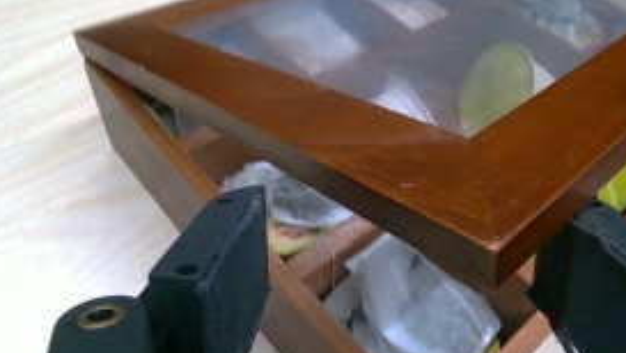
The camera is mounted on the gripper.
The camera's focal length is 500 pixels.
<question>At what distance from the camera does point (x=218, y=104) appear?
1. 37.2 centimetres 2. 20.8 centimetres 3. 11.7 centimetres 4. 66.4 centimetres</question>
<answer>3</answer>
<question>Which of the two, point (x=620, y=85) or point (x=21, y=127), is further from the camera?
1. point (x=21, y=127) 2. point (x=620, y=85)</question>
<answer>1</answer>
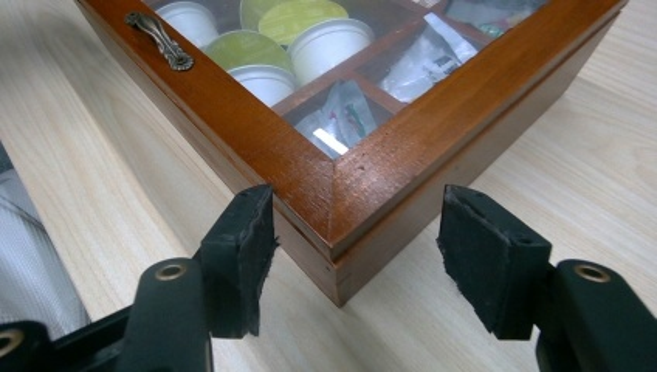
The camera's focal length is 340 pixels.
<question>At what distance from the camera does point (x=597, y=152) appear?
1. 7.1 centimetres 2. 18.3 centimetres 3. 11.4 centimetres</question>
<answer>2</answer>
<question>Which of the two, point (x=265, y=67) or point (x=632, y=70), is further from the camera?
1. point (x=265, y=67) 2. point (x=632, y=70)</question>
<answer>2</answer>
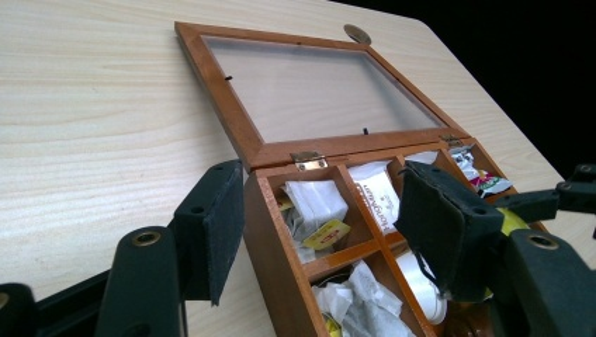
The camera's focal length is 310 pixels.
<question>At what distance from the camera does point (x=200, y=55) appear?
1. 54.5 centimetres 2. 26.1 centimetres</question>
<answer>2</answer>
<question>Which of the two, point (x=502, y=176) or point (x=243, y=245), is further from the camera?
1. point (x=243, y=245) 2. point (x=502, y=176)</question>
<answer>2</answer>
